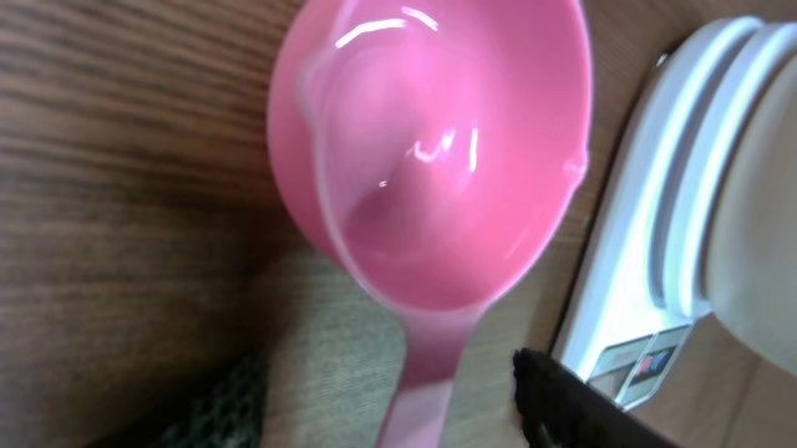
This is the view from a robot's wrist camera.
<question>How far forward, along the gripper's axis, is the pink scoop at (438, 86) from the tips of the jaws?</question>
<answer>33 mm</answer>
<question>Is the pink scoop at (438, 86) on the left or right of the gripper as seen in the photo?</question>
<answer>right</answer>
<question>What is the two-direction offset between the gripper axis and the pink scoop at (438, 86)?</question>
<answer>10 mm to the right, then 59 mm up</answer>
